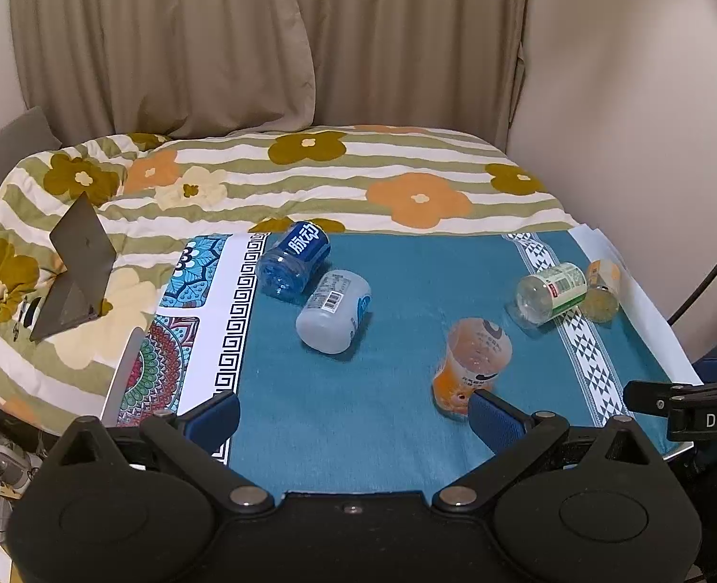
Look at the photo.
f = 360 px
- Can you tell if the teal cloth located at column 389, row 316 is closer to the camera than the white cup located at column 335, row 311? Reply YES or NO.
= NO
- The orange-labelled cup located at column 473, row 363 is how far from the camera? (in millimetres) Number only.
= 274
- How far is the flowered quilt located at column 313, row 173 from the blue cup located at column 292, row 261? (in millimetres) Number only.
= 714
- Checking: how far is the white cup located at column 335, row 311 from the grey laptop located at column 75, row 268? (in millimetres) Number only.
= 604
